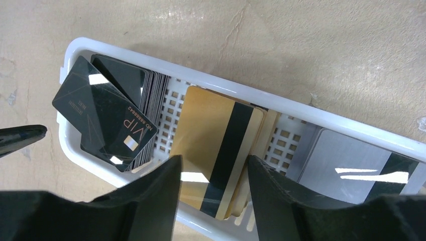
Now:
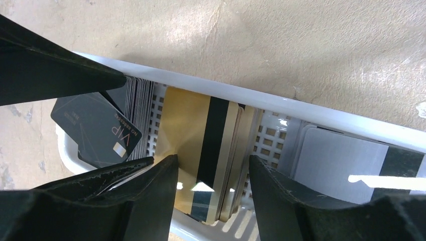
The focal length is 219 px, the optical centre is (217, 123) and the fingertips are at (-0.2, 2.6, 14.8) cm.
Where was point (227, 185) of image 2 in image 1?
[240, 182]
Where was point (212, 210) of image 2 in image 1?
[224, 205]
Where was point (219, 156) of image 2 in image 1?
[238, 154]
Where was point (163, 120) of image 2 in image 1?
[181, 117]
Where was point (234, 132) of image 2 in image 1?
[256, 133]
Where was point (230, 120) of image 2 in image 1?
[254, 121]
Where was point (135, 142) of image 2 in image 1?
[149, 136]
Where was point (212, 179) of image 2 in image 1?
[227, 175]
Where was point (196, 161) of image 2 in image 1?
[213, 158]
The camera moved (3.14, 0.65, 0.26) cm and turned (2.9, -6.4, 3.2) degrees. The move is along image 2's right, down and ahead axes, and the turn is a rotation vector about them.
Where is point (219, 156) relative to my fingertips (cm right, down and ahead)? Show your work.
Match in image 1: (238, 154)
Lens distortion: small
Without the rotation = (238, 154) rotated by (-2.9, 6.4, -3.2) degrees = (265, 164)
Parallax in x = 265 - 219 = 46 px
Pixels from centre = 265 - 217 = 48 px
Depth = (focal length × move right - pixels from centre × move ahead) / parallax = (219 × 3.14 - 48 × 0.26) / 46 = (687.66 - 12.48) / 46 = 675.18 / 46 = 14.7 cm
Right of the camera = (x - centre x) × depth / focal length = (219 - 217) × 14.7 / 219 = 0.1 cm
Down from the camera = (y - centre y) × depth / focal length = (156 - 123) × 14.7 / 219 = 2.2 cm
From the fingertips = (right, down, depth) - fingertips = (0.1, 2.2, 14.7) - (-0.2, 2.6, 14.8) = (0.3, -0.4, -0.1) cm
Between the fingers? yes
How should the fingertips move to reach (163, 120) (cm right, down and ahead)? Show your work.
Match in image 1: (181, 117)
Lens distortion: small
Without the rotation = (181, 117) rotated by (-2.9, 6.4, -3.2) degrees = (206, 129)
Parallax in x = 206 - 163 = 43 px
Pixels from centre = 206 - 217 = -11 px
Depth = (focal length × move right - pixels from centre × move ahead) / parallax = (219 × 3.14 - (-11) × 0.26) / 43 = (687.66 - (-2.86)) / 43 = 690.52 / 43 = 16.1 cm
Right of the camera = (x - centre x) × depth / focal length = (163 - 217) × 16.1 / 219 = -4.0 cm
Down from the camera = (y - centre y) × depth / focal length = (120 - 123) × 16.1 / 219 = -0.2 cm
From the fingertips = (right, down, depth) - fingertips = (-4.0, -0.2, 16.1) - (-0.2, 2.6, 14.8) = (-3.8, -2.8, 1.3) cm
Between the fingers? no
